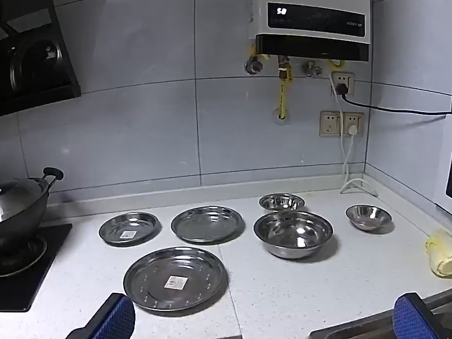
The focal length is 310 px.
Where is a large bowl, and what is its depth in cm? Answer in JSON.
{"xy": [293, 234], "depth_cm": 74.1}
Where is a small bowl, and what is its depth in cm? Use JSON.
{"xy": [282, 202], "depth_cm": 89.0}
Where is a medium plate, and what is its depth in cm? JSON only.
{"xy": [208, 225], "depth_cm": 80.8}
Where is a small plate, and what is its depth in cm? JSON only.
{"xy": [129, 229], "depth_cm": 78.2}
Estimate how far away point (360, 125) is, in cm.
99.8
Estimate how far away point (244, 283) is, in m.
0.594
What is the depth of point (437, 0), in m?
0.556
